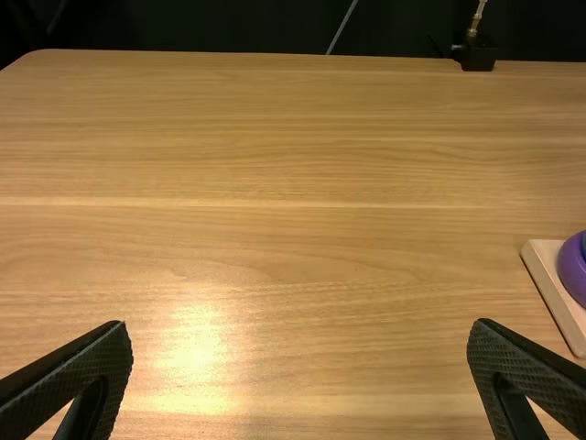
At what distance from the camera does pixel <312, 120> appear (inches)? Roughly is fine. about 16 inches
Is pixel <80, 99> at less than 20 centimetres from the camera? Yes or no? no
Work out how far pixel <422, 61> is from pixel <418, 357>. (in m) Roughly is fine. about 0.49 metres
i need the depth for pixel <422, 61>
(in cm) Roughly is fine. about 56 centimetres
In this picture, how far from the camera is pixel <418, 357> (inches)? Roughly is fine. about 8 inches
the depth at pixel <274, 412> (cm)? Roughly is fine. about 19 centimetres
